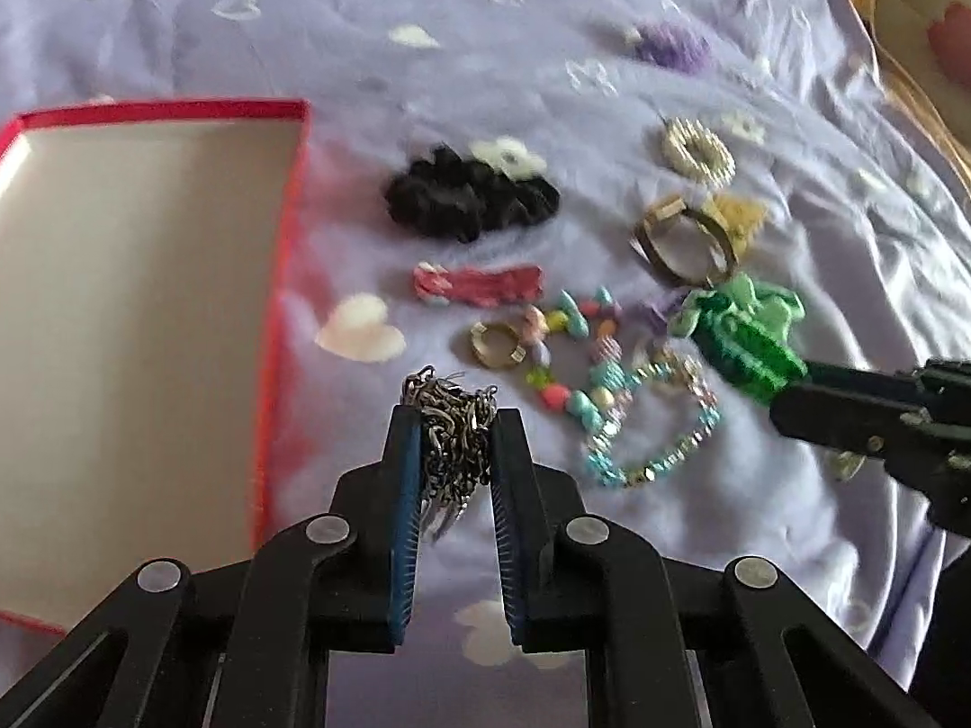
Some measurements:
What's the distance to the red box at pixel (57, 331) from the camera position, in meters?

0.212 meters

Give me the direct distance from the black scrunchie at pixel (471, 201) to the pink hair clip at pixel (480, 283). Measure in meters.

0.047 meters

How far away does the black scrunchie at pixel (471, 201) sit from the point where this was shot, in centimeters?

27.8 centimeters

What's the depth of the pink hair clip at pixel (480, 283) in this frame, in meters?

0.257 meters

